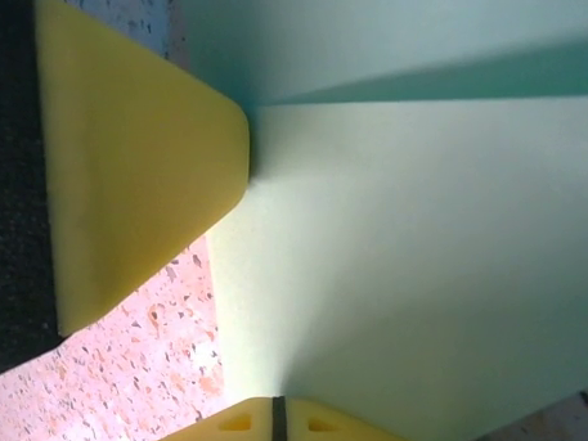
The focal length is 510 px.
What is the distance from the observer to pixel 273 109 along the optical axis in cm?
8.0

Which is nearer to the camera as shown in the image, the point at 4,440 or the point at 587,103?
the point at 587,103

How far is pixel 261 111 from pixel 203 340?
0.167ft

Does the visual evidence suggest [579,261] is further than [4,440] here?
No

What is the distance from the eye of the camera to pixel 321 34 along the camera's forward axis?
7.1cm

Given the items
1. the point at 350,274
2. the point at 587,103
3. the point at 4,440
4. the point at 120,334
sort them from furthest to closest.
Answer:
the point at 4,440 > the point at 120,334 > the point at 350,274 > the point at 587,103

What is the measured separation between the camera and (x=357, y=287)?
77 mm

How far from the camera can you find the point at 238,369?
0.328 feet

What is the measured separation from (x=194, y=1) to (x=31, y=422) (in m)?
0.176

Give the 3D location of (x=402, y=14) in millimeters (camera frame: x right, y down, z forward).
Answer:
(13, -26, 64)

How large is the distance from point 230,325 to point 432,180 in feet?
0.169

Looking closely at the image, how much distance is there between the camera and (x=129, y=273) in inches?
2.32

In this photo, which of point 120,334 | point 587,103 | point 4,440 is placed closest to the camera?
point 587,103

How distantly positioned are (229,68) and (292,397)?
2.30 inches

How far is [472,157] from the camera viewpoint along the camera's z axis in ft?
0.204

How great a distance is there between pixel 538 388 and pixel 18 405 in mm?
197

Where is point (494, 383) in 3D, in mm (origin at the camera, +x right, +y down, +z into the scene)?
(27, 22, 67)

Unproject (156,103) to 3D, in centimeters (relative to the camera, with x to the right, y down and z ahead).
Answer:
(-1.6, -1.4, 5.8)

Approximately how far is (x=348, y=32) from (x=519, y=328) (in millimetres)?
44

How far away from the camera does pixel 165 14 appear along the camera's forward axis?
0.294ft

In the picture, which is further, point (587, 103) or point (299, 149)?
point (299, 149)

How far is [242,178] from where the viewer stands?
8.1 centimetres

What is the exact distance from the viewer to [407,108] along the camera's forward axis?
0.217 feet
